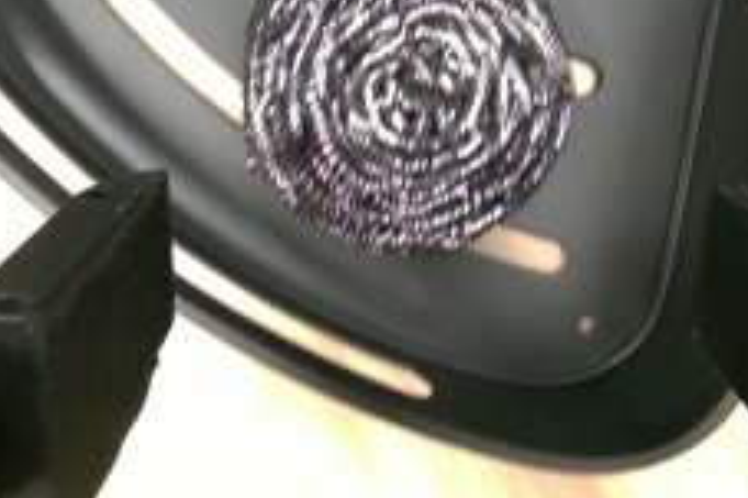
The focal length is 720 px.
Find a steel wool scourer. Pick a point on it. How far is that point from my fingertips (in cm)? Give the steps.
Where the fingertips would meet: pixel (417, 199), depth: about 11.2 cm
Steel wool scourer: pixel (410, 77), depth: about 12.0 cm
Ahead = object depth - fingertip depth = 12.0 - 11.2 = 0.8 cm
Right of the fingertips: about -0.1 cm
Down from the fingertips: about -2.0 cm
Straight-line distance = sqrt(ahead^2 + right^2 + down^2) = sqrt(0.8^2 + (-0.1)^2 + (-2.0)^2) = 2.2 cm
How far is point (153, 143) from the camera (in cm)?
15.7
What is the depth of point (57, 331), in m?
0.06
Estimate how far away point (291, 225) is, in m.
0.16
